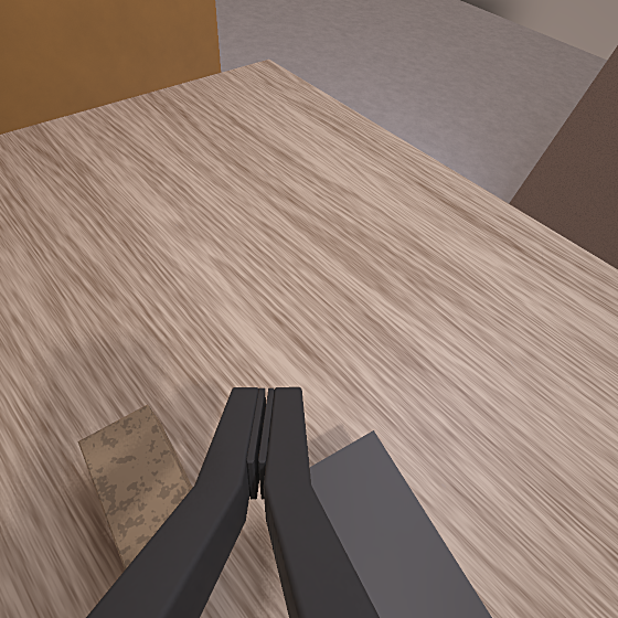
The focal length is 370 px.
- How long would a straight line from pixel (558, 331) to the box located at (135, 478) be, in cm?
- Roughly 30.7 centimeters in a straight line.
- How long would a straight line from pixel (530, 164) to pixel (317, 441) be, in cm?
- Roughly 242.4 centimeters in a straight line.
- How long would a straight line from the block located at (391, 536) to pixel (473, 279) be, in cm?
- Roughly 22.1 centimeters in a straight line.
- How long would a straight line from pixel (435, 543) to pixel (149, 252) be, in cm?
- Roughly 26.6 centimeters in a straight line.
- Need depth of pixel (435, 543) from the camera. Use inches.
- That's 6.3 inches.
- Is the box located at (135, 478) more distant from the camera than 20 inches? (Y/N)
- N
